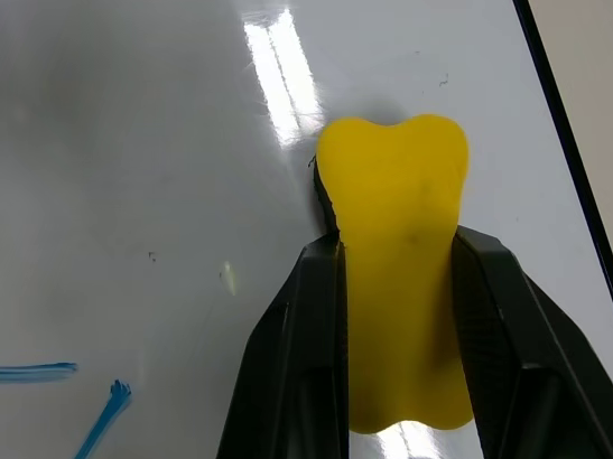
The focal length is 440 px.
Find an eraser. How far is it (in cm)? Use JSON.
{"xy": [395, 261], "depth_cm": 9.0}
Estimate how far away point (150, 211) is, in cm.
10.9
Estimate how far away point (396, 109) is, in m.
0.122
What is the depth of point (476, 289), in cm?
7.8
